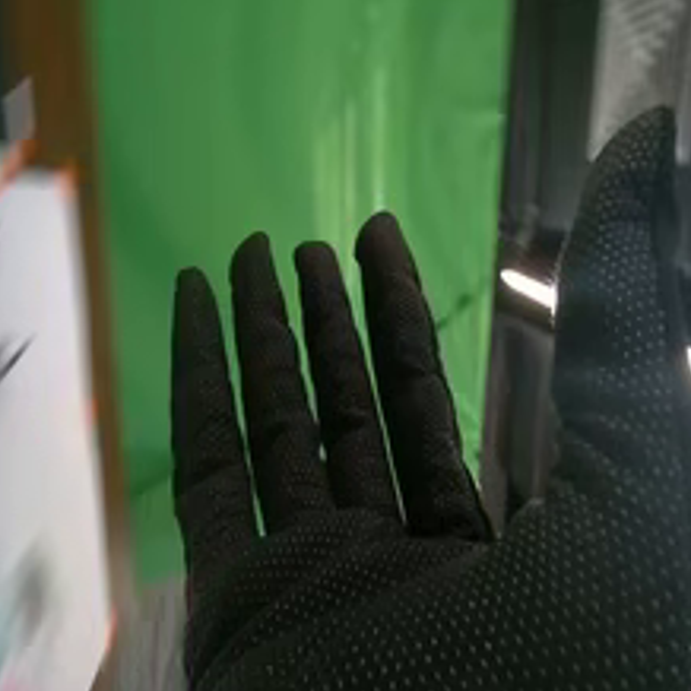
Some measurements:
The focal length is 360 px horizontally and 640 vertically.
Input: I'd like to know the distance between pixel x=93, y=134 and pixel x=99, y=242. Use cm.
Output: 7.3 centimeters
Input: What's the camera's distance to pixel x=99, y=242, in cm?
Output: 44.0 centimeters
Input: Compute the depth of pixel x=64, y=645 in camera coordinates. Use cm.
Output: 35.1 centimeters
Input: Is distance camera to pixel x=103, y=496 smaller than 30 centimeters?
Output: no
